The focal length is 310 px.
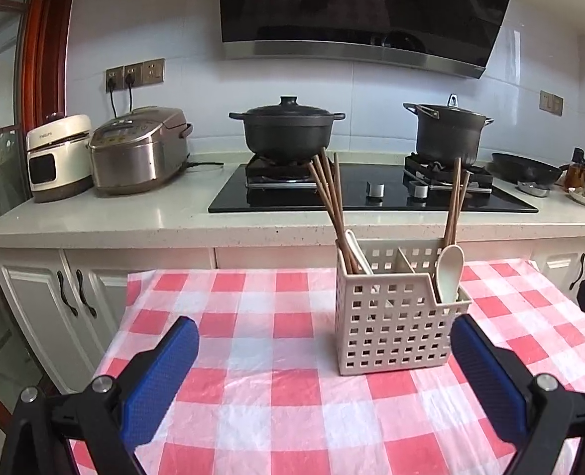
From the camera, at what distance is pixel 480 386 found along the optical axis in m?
0.080

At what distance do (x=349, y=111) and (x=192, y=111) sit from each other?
1.844 feet

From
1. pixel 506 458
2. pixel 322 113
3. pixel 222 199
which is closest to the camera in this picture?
pixel 506 458

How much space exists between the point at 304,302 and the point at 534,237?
21.60 inches

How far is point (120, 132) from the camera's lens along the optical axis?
0.664 m

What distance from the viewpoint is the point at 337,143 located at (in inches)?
41.71

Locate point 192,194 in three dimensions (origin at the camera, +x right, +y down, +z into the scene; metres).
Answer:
(-0.242, -0.101, 0.710)

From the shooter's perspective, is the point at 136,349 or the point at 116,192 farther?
the point at 116,192

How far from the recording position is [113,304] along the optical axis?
0.626 meters

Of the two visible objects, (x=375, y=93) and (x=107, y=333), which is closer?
(x=107, y=333)

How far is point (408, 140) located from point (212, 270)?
86.6 cm

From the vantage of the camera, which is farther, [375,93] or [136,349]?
[375,93]

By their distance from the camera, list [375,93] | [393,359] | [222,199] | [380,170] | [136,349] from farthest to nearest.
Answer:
[375,93], [380,170], [222,199], [136,349], [393,359]

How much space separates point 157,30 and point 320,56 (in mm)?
618

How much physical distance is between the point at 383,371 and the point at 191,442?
239 mm

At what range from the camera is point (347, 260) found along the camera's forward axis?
1.066 ft

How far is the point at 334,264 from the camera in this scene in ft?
1.897

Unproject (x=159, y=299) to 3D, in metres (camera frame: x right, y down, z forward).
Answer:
(-0.233, 0.106, 0.494)

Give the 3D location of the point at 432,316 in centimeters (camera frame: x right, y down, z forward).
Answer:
(14.9, 8.6, 29.9)

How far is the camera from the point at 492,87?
3.111 ft

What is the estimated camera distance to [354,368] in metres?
0.333

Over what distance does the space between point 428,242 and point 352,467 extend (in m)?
0.270

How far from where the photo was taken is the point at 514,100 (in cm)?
96.1
